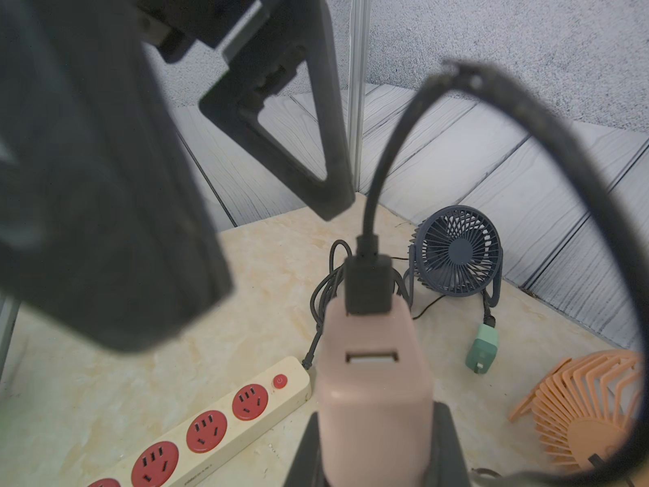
Turned a quarter turn counterclockwise, would the power strip sit above the orange desk fan in the picture?
Answer: No.
Turning the picture 90 degrees clockwise into portrait, which half would hold the power strip, the top or bottom?
Answer: Top.
Which way, right or left, should you tell someone standing in front of the camera and facing it to turn so the orange desk fan is straight ahead?
Answer: Left.
